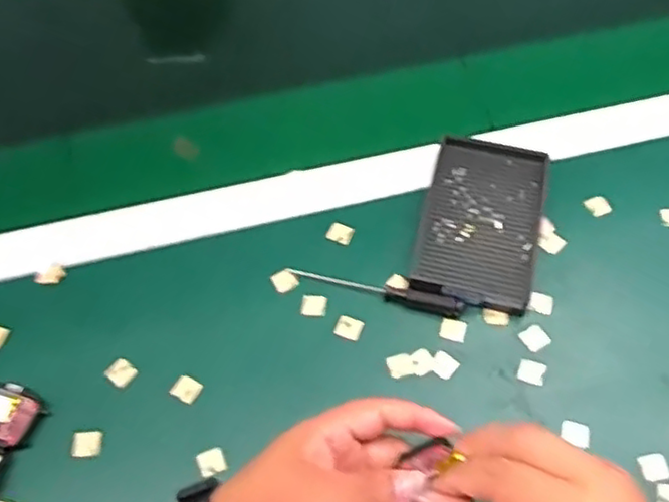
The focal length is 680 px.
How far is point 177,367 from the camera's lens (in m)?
0.494

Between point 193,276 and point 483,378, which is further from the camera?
point 193,276

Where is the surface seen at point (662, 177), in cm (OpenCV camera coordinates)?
(27.0, -6.1, 55.0)

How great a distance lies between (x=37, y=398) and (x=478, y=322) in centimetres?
31.7

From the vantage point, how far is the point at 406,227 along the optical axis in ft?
1.724

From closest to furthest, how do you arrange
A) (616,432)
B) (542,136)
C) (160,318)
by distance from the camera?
(616,432)
(160,318)
(542,136)

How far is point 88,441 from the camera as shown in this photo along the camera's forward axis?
1.532 ft

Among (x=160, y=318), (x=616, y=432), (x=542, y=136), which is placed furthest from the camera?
(x=542, y=136)

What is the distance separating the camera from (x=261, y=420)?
47.3cm

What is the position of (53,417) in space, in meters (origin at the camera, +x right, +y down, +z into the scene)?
(-0.193, 0.114, 0.475)

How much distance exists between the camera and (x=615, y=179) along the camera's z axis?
1.806 feet

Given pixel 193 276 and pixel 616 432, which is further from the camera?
pixel 193 276

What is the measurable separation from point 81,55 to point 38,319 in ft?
1.900

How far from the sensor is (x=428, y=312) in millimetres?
497

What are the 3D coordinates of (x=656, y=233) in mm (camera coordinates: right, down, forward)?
(254, -14, 528)

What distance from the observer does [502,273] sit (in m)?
0.500

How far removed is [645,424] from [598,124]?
25.8 cm

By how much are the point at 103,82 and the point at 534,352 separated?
818 millimetres

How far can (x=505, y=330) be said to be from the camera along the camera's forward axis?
1.620 ft

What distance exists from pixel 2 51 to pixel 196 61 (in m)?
0.400

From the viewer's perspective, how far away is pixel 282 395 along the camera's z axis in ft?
1.576

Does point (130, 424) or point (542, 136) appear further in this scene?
point (542, 136)

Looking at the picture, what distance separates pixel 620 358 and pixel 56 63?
0.820 m
